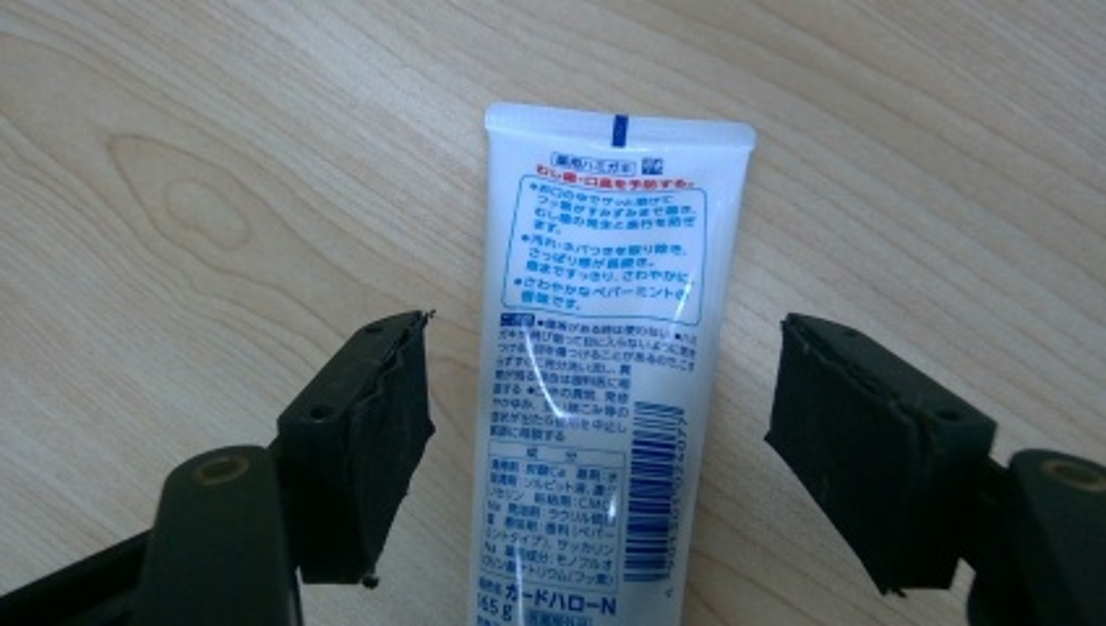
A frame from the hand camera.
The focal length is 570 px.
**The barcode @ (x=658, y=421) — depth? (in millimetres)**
112 millimeters

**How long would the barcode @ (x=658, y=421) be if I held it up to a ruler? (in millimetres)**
33 millimeters

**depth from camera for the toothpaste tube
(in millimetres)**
127 millimeters

